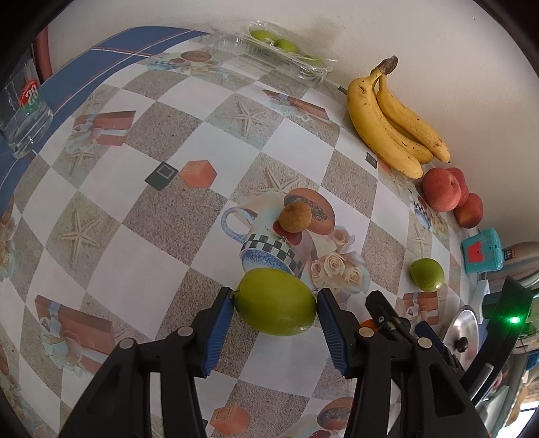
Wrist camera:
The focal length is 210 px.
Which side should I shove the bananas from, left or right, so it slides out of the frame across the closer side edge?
Left.

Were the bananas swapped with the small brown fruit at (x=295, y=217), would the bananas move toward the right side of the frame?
No.

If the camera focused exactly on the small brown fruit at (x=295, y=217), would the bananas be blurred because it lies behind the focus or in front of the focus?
Behind the focus.

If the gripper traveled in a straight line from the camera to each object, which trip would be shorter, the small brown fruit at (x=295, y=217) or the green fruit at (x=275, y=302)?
The green fruit.

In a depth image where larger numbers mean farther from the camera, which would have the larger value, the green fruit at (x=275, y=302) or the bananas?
The bananas.

